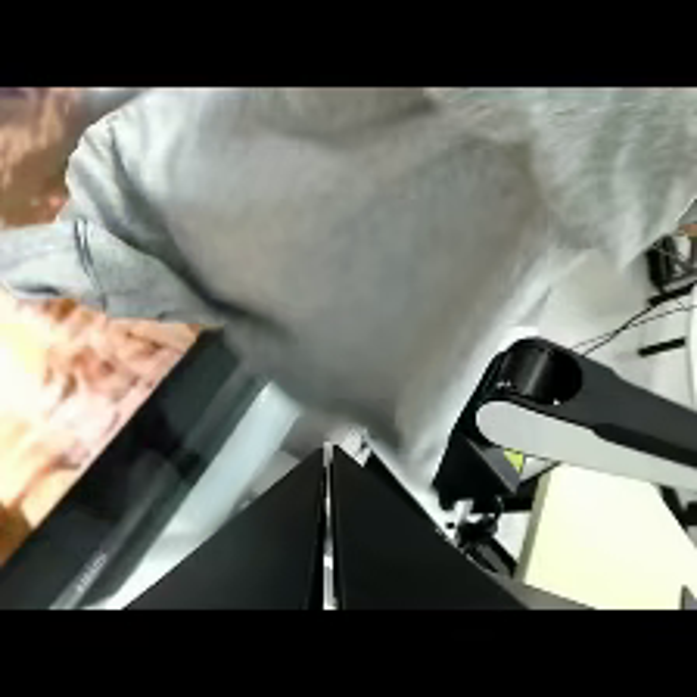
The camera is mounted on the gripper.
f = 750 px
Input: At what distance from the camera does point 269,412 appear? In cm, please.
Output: 60.5 cm
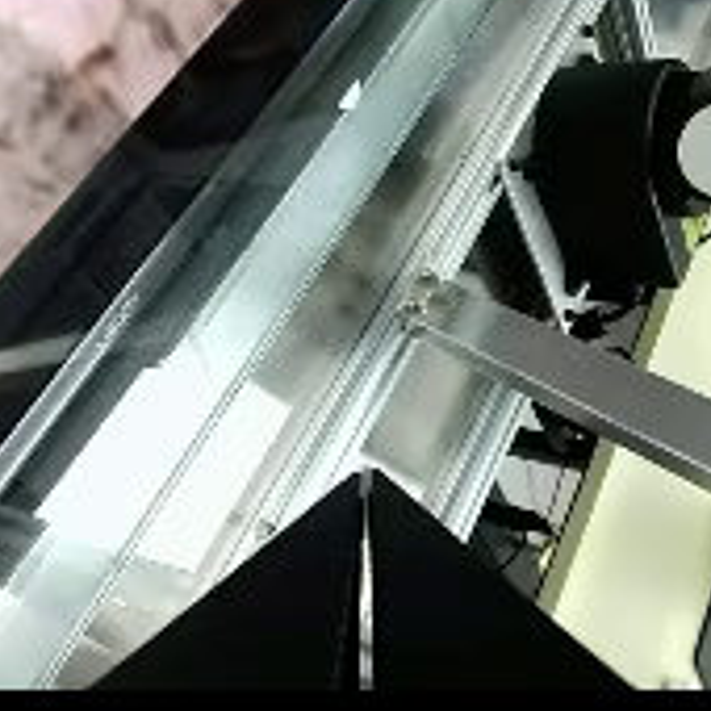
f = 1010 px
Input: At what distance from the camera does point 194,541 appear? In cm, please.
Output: 42.4 cm
